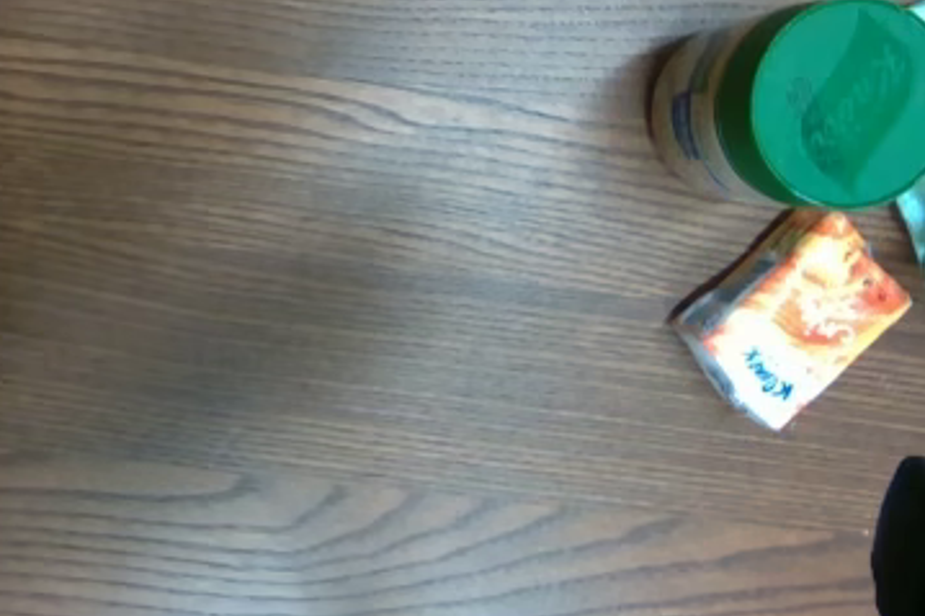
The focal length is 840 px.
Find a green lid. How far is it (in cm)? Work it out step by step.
Location: (833, 94)
Edges: (834, 1), (834, 207)
Apparent size = 207 - 1 = 206 px
Physical size: about 5.9 cm
Distance = focal length * physical size / apparent size = 840 * 5.9 / 206 = 24.1 cm
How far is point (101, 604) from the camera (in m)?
0.34
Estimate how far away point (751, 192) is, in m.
0.27
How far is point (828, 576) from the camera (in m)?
0.36
